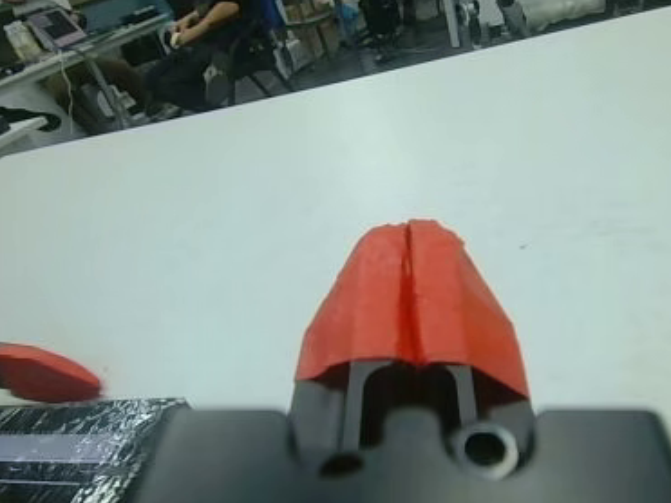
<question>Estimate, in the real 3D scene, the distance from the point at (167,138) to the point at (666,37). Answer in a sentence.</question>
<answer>Taking depth into account, the point at (167,138) and the point at (666,37) are 54.8 centimeters apart.</answer>
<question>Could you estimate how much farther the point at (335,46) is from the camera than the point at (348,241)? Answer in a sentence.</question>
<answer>The additional distance from the camera to the point at (335,46), beyond the point at (348,241), is 321.0 centimeters.</answer>
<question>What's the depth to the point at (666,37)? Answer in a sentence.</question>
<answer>The distance from the camera to the point at (666,37) is 46.1 centimeters.</answer>
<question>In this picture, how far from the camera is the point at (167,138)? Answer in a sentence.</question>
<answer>The estimated depth of the point at (167,138) from the camera is 68.9 centimeters.</answer>
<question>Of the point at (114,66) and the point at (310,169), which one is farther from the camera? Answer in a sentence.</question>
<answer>Of the two, the point at (310,169) and the point at (114,66), the farther is the point at (114,66).</answer>
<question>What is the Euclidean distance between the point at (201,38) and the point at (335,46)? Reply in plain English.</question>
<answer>Straight-line distance, the point at (201,38) to the point at (335,46): 107.5 centimeters.</answer>
